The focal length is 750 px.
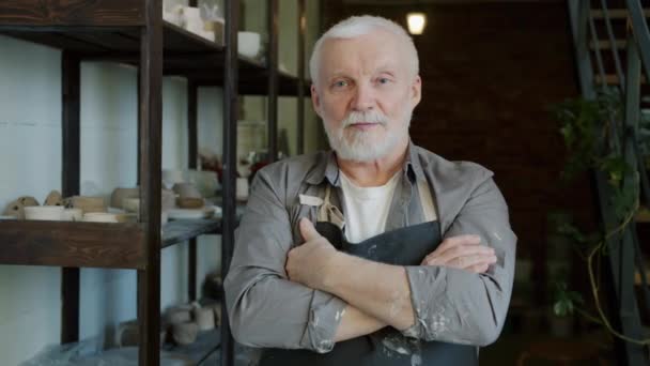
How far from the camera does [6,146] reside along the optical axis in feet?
7.06

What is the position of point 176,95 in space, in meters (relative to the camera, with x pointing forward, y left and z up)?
(3.47, 0.68, 0.40)

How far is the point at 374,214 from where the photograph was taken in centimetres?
180

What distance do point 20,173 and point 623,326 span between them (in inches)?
84.0

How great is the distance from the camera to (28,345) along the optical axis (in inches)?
90.0

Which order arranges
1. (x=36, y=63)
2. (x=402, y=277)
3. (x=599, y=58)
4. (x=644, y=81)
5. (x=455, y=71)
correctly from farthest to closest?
(x=455, y=71) > (x=644, y=81) > (x=599, y=58) > (x=36, y=63) > (x=402, y=277)

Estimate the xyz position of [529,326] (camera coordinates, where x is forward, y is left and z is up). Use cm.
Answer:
(616, -168, -118)

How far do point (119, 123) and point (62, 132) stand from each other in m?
0.41

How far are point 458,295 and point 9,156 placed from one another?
4.48ft

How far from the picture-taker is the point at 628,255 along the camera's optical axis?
9.14 ft

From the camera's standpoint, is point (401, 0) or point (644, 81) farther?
point (401, 0)

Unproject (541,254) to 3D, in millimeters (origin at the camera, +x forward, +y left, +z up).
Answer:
(6613, -1902, -625)

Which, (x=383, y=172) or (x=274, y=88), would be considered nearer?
(x=383, y=172)

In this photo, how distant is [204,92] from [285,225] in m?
2.09

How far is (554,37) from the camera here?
6445mm

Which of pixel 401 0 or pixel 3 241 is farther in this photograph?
pixel 401 0

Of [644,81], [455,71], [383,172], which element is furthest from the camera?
[455,71]

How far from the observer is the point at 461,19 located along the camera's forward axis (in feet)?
21.4

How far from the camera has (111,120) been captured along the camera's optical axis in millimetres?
2760

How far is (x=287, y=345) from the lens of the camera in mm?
1553

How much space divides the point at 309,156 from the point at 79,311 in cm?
114

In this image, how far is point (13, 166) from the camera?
7.13 feet

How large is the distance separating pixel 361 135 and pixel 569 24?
98.0 inches
